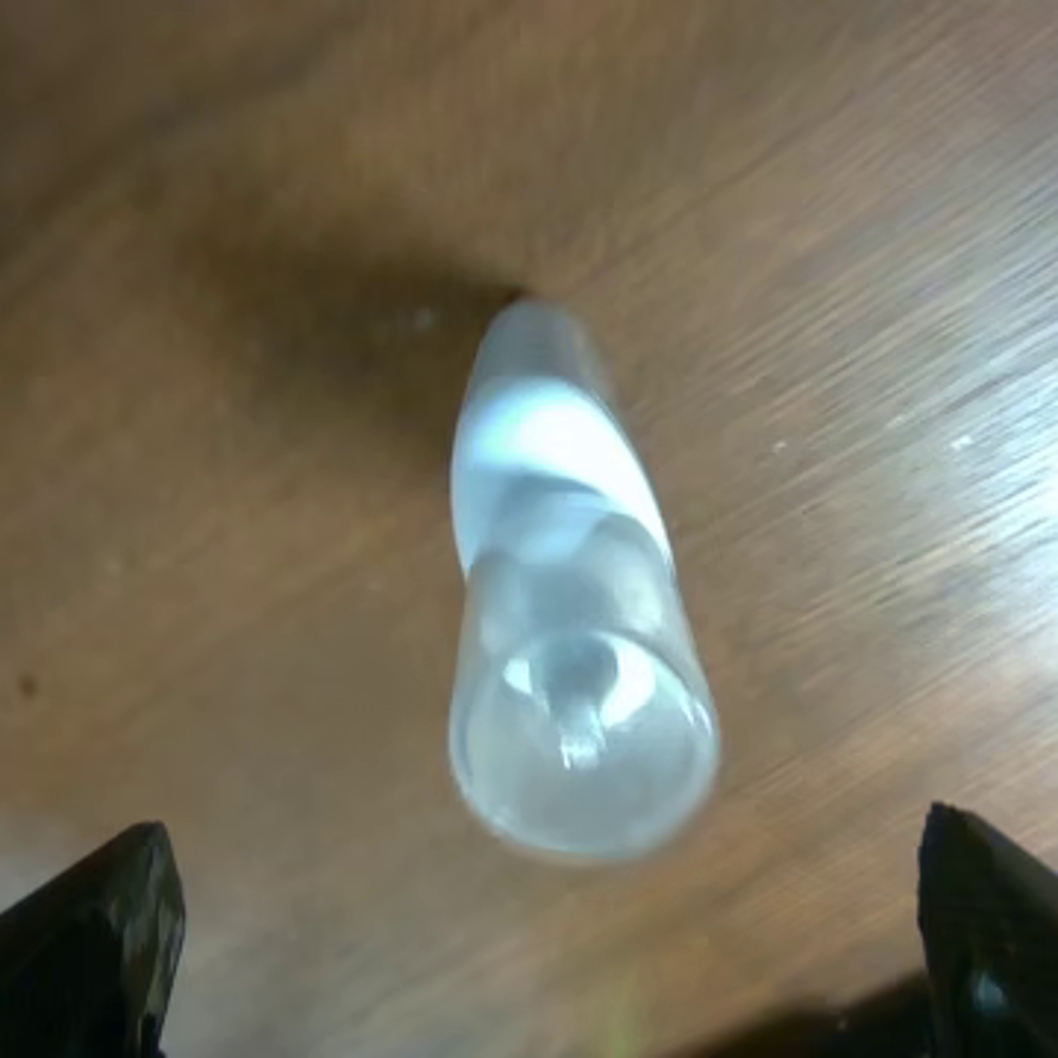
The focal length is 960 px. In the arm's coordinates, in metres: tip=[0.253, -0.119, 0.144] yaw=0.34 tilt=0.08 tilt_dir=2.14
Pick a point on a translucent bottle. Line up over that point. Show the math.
Translucent bottle: pixel (583, 721)
Going straight down, the gripper lands at: (516, 707)
Error right in the image ≈ 0.009 m
Error up in the image ≈ -0.001 m
Image right, in the arm's axes = (cos(yaw), sin(yaw)) = (cos(0.34), sin(0.34)) = (0.943, 0.333)
Image up, in the arm's axes = (-sin(yaw), cos(yaw)) = (-0.333, 0.943)
Move = error right × image right + error up × image up = 0.009 × (0.943, 0.333) + (-0.001) × (-0.333, 0.943) = (0.009, 0.002) m
Target = tip + move = (0.253, -0.119) + (0.009, 0.002) = (0.262, -0.117) m
Length of the move = √(0.009² + 0.002²) = 0.009 m
Already lined up (within 0.02 m)? 0.009 < 0.02, so yes
